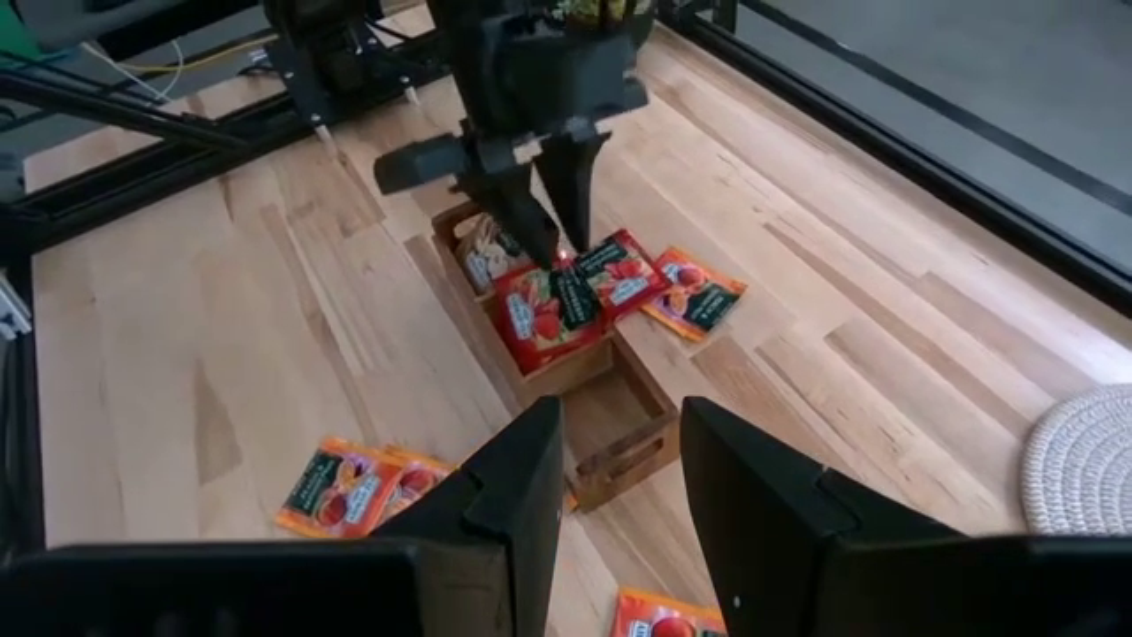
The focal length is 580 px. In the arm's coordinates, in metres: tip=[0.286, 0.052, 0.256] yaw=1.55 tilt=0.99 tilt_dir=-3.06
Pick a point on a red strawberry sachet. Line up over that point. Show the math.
Red strawberry sachet: at (619, 271)
Going straight down, the gripper lands at: (670, 625)
Gap right in the picture: about -0.018 m
Gap up in the picture: about 0.258 m
Picture right, in the arm's axes = (cos(yaw), sin(yaw)) = (cos(1.55), sin(1.55)) = (0.021, 1.000)
Picture up, in the arm's axes = (-sin(yaw), cos(yaw)) = (-1.000, 0.021)
Move = gap right * picture right + gap up * picture up = -0.018 * (0.021, 1.000) + 0.258 * (-1.000, 0.021) = (-0.258, -0.013) m
Goal = tip + move = (0.286, 0.052) + (-0.258, -0.013) = (0.028, 0.039) m
Length of the move = sqrt((-0.258)^2 + (-0.013)^2) = 0.258 m
Lined up before moving (within 0.02 m)? 0.258 >= 0.02, so no
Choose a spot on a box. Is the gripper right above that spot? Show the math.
Box: at (611, 386)
Going straight down, the gripper lands at: (670, 625)
Gap right in the picture: about -0.029 m
Gap up in the picture: about 0.153 m
Picture right, in the arm's axes = (cos(yaw), sin(yaw)) = (cos(1.55), sin(1.55)) = (0.021, 1.000)
Picture up, in the arm's axes = (-sin(yaw), cos(yaw)) = (-1.000, 0.021)
Move = gap right * picture right + gap up * picture up = -0.029 * (0.021, 1.000) + 0.153 * (-1.000, 0.021) = (-0.154, -0.026) m
Goal = tip + move = (0.286, 0.052) + (-0.154, -0.026) = (0.132, 0.026) m
Length of the move = sqrt((-0.154)^2 + (-0.026)^2) = 0.156 m
Lined up (within 0.02 m)? 0.156 >= 0.02, so no
